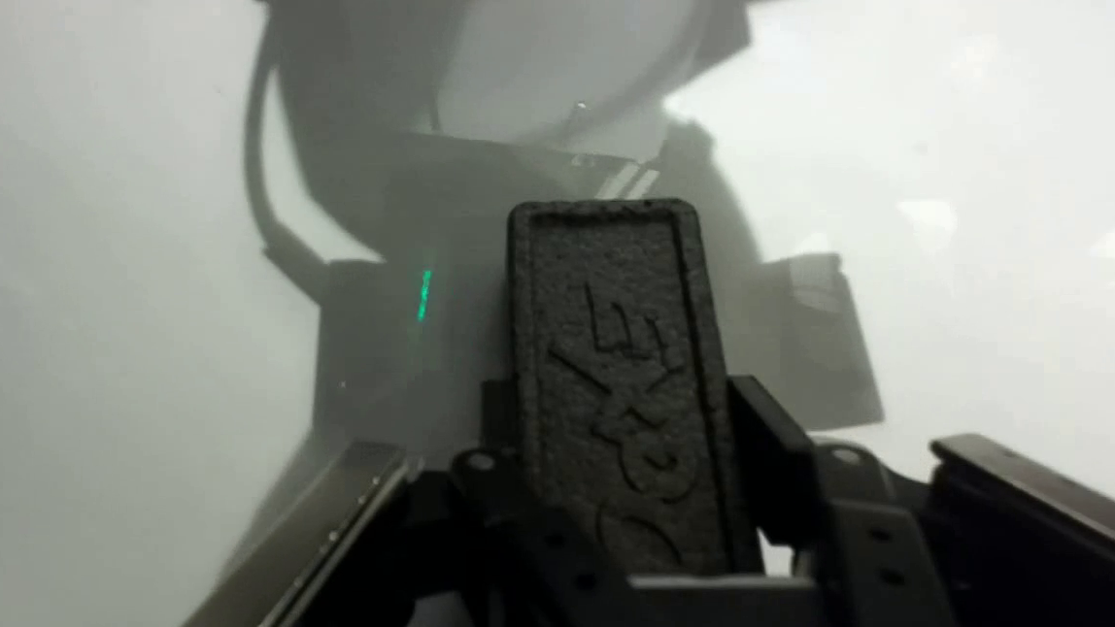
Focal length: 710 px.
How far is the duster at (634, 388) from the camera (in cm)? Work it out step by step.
Actual span ≈ 4.3 cm
Edges: (519, 410), (724, 372)
Span in the image = √((724 - 519)² + (410 - 372)²) = 208 px
Distance from the camera = focal length · actual span / span in the image = 710 · 4.3 / 208 = 14.7 cm
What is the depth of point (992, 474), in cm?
11.4
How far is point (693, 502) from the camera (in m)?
0.135
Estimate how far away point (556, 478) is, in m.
0.138
